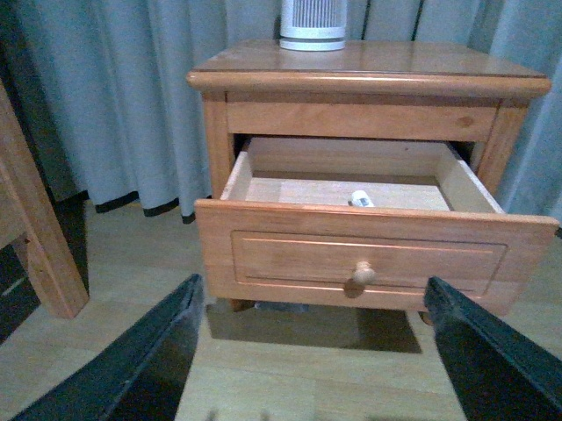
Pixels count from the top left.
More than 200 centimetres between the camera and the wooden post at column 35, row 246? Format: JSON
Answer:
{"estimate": false}
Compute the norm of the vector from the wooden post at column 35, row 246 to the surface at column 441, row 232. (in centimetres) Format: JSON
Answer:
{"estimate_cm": 66.9}
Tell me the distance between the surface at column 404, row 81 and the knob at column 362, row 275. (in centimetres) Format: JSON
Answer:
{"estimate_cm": 26.1}
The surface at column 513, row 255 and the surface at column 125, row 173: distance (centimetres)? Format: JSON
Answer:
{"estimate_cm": 101.2}
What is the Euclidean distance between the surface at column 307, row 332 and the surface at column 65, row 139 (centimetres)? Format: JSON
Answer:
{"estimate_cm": 84.1}
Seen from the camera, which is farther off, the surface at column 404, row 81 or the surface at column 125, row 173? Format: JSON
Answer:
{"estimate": "surface at column 125, row 173"}
